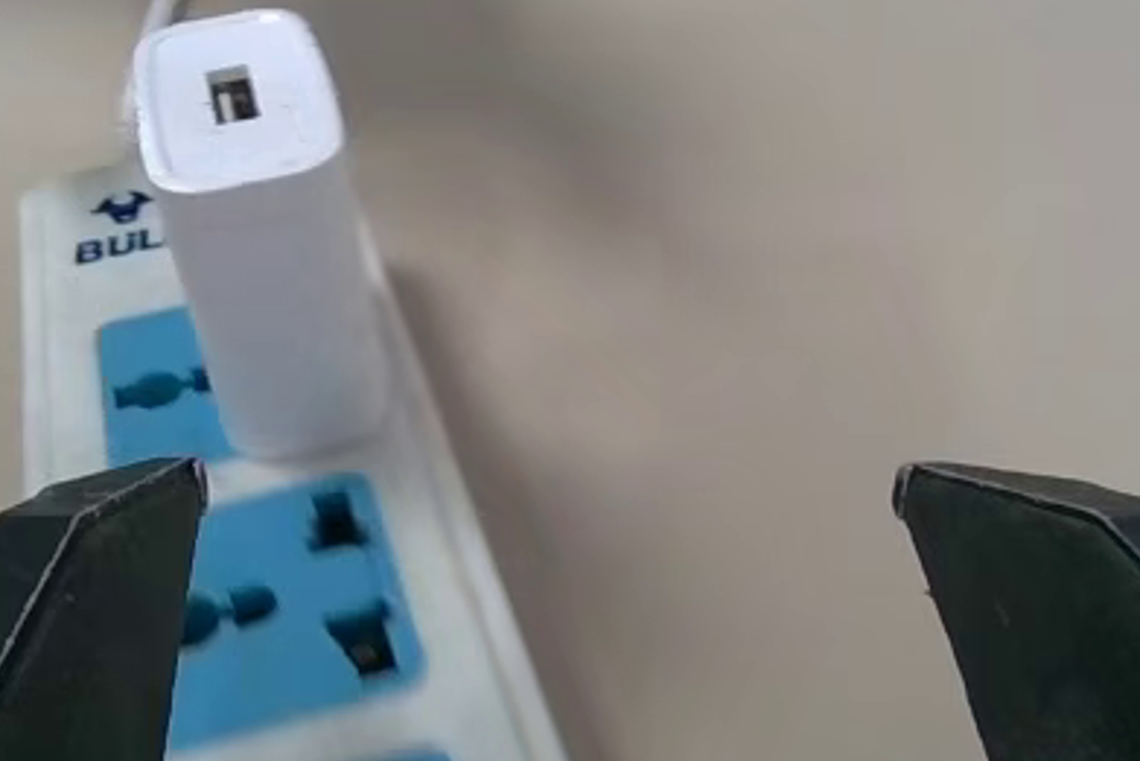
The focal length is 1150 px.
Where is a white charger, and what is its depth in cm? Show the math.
Location: (231, 91)
Endpoints: (217, 18), (304, 452)
Span in pixels = sqrt((304 - 217)**2 + (452 - 18)**2) = 443 px
Real span ~ 6.1 cm
Distance = focal length * real span / span in pixels = 1150 * 6.1 / 443 = 15.8 cm
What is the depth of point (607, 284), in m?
0.220
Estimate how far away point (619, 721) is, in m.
0.153
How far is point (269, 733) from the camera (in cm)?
13.7
